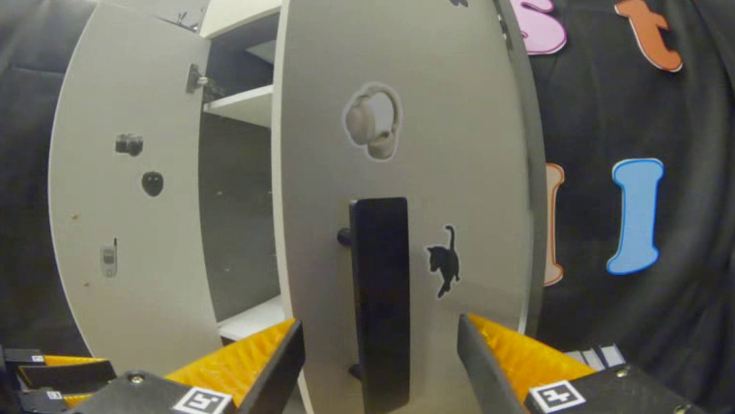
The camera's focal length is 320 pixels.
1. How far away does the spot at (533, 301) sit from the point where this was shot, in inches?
10.1 in.
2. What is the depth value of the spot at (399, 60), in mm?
184 mm.
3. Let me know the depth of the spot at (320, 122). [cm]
15.8 cm.
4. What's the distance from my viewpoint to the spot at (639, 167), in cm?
42.4 cm.
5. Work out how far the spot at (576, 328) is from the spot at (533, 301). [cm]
41.1 cm.
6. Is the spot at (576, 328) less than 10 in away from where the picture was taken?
Nope.
